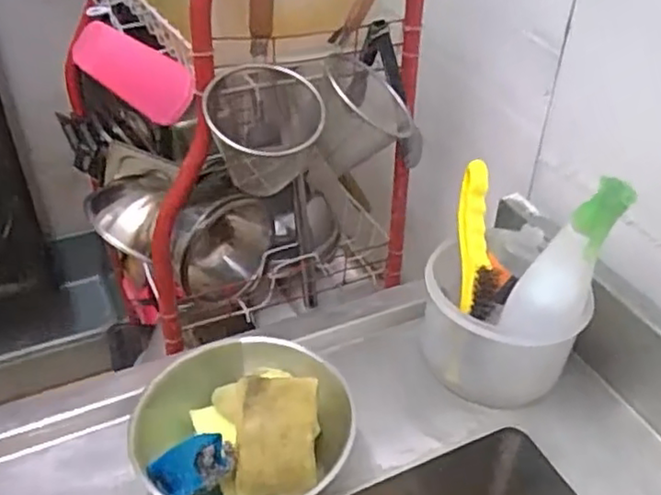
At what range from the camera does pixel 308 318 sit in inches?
32.19

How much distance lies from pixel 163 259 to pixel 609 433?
2.099 feet

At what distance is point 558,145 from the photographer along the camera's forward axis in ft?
2.823

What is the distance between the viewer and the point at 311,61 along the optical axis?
87.6cm

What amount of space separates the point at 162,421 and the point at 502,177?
0.731 metres

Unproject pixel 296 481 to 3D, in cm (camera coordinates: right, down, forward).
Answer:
(-2.8, 20.2, 58.2)

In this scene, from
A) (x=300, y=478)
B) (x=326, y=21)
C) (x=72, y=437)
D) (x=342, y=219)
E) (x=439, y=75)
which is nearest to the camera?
(x=300, y=478)

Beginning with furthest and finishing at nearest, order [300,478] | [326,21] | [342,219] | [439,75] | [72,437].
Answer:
[342,219]
[439,75]
[326,21]
[72,437]
[300,478]

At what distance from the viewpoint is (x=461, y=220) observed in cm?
76.3

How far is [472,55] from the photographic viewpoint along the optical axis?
1.056 metres

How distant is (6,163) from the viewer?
5.051 ft

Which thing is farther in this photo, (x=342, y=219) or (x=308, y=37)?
(x=342, y=219)

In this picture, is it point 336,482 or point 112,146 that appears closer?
point 336,482

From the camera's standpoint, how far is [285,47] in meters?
0.852

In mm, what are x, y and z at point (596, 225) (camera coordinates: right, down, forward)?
(250, -21, 613)

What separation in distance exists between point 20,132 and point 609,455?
4.271 feet

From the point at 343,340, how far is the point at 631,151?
1.469ft

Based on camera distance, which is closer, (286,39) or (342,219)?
(286,39)

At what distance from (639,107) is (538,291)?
1.010 ft

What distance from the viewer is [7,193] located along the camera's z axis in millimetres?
1585

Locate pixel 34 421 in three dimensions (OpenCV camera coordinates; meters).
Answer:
(-0.292, 0.172, 0.690)

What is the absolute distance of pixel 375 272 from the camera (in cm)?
116.3

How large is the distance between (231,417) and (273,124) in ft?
1.359
